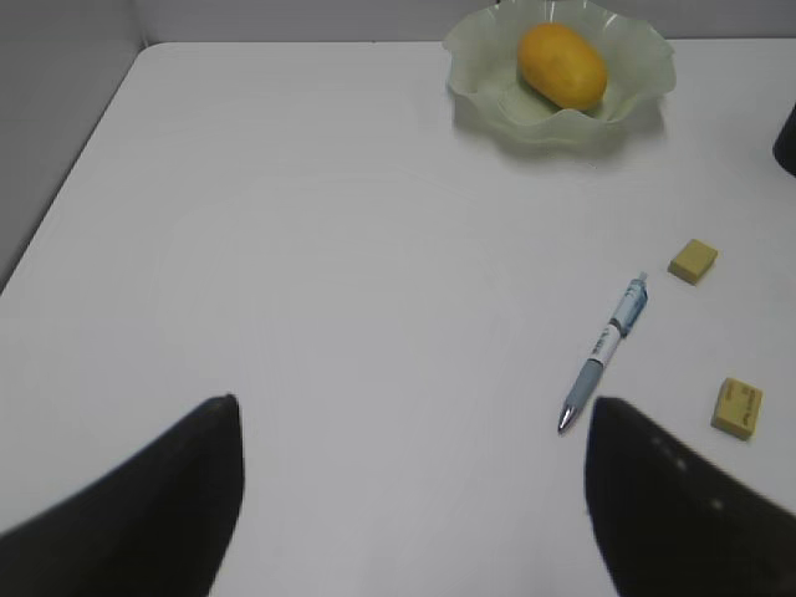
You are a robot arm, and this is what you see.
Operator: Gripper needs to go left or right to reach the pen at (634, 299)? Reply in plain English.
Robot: The pen at (634, 299) lies to the gripper's right.
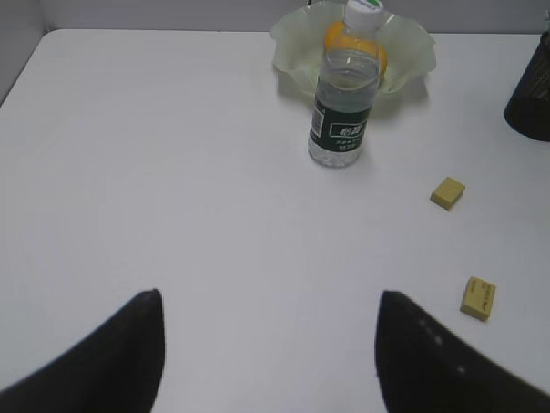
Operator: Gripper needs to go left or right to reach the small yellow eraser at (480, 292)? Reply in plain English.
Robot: The small yellow eraser at (480, 292) lies to the gripper's right.
